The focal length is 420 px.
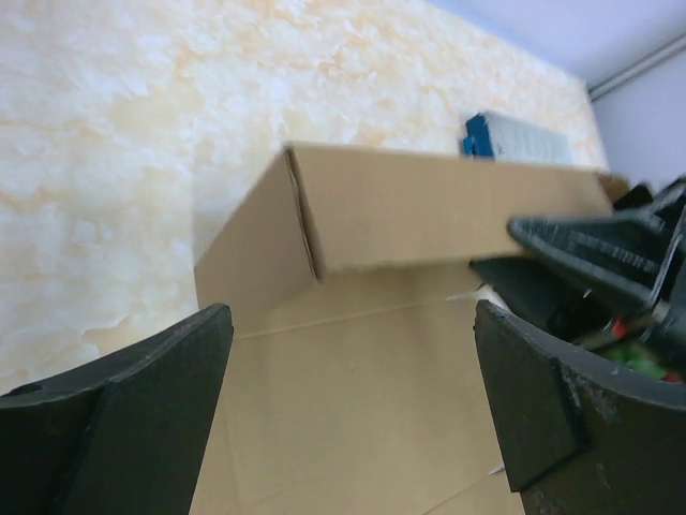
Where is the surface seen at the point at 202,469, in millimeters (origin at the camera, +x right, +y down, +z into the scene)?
(-101, 146, 287)

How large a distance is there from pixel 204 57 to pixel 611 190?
0.366m

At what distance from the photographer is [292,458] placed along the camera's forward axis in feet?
1.052

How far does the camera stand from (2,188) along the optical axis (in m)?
0.270

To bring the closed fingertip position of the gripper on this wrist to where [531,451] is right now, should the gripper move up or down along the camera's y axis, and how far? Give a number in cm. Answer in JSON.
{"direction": "down", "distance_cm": 2.8}

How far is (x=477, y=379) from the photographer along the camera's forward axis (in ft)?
1.464

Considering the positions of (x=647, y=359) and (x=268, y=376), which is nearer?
(x=647, y=359)

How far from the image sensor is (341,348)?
37.0 centimetres

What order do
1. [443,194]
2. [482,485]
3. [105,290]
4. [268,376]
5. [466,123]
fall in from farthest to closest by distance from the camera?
[466,123]
[482,485]
[268,376]
[105,290]
[443,194]

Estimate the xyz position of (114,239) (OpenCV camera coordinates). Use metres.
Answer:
(-0.167, -0.013, 0.297)

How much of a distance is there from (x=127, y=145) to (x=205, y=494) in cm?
26.0

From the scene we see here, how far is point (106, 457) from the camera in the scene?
0.075 meters

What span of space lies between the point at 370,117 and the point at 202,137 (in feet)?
0.638

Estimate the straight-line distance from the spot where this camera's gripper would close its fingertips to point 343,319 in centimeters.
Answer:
23.2

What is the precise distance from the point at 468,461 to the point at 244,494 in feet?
0.742

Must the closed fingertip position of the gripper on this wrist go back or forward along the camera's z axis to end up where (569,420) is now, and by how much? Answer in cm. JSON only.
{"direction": "back", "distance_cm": 6.7}

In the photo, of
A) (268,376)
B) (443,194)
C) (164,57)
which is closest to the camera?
(443,194)

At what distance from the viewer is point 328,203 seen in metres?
0.180

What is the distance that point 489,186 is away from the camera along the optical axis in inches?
9.59

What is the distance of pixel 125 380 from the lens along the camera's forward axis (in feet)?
0.266

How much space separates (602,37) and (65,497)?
90.8 centimetres

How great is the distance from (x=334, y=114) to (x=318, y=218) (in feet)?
0.977

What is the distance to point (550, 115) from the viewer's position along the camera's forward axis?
69.6 centimetres

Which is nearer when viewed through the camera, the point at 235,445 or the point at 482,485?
the point at 235,445

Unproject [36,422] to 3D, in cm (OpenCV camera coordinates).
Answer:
(-4.4, 2.3, 5.9)

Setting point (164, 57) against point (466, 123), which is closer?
point (164, 57)

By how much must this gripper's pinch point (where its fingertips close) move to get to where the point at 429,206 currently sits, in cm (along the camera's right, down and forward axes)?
(4.0, -4.5, 6.2)
